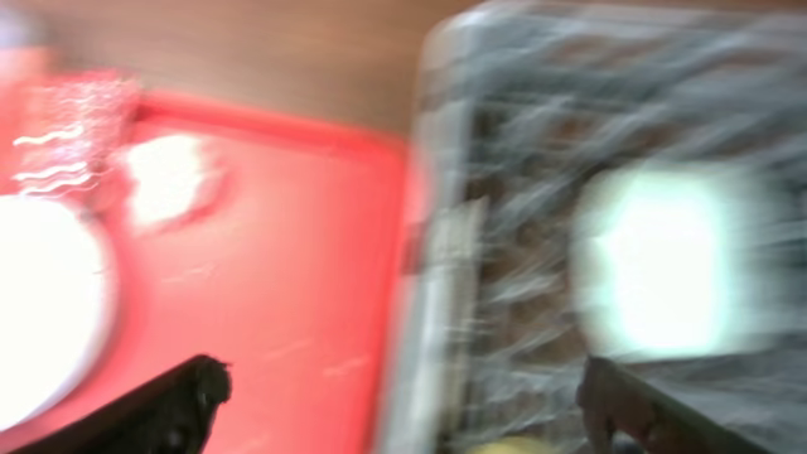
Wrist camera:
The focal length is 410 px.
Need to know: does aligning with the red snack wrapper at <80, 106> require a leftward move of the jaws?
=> Yes
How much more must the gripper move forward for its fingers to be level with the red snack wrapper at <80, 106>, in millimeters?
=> Approximately 283 mm
